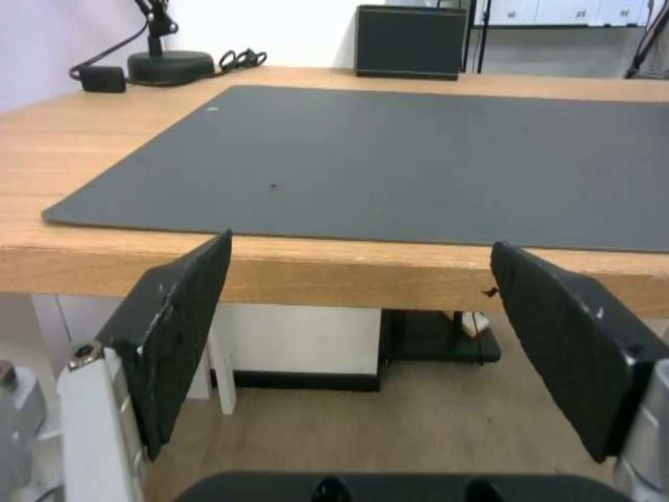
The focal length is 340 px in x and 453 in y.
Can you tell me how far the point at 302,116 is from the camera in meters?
0.413

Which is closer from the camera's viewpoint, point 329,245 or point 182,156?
point 329,245

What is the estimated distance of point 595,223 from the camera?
232 mm

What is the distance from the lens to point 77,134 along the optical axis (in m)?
0.338

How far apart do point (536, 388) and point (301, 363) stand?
80.8cm

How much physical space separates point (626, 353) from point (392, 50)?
2.128 feet

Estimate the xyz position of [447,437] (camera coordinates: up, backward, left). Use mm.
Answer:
(-422, -1024, -342)

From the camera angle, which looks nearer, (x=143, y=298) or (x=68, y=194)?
(x=143, y=298)

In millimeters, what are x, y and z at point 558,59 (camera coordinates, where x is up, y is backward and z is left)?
(1143, -2654, -1774)

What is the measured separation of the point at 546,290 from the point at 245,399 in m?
1.121

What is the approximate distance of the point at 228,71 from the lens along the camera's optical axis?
0.658 meters

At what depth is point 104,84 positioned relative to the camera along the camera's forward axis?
486 millimetres

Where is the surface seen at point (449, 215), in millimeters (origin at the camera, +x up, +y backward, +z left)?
(19, -234, -79)

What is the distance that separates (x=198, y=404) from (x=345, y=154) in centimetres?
98.5

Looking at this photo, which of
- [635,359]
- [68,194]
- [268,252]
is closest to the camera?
[635,359]

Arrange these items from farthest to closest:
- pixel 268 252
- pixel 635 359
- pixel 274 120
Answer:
1. pixel 274 120
2. pixel 268 252
3. pixel 635 359

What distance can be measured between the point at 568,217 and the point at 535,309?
0.173 m

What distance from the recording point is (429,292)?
20.4 cm

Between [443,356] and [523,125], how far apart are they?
0.898 metres

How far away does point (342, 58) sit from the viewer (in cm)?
76.5

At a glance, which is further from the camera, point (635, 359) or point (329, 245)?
point (329, 245)

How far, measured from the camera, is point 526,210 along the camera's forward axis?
242mm

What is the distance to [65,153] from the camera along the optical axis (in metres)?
0.299
